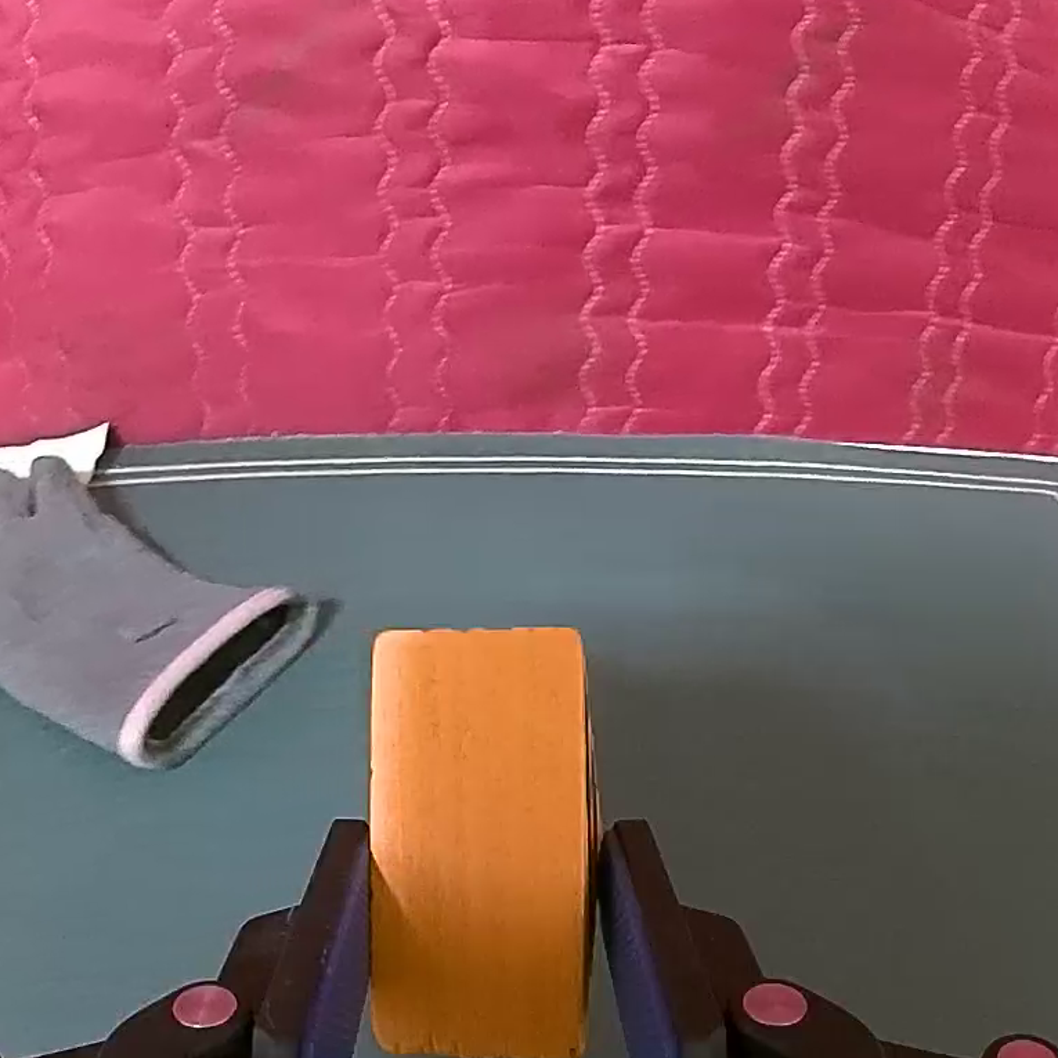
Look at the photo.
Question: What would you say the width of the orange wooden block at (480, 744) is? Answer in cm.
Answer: roughly 2.9 centimetres

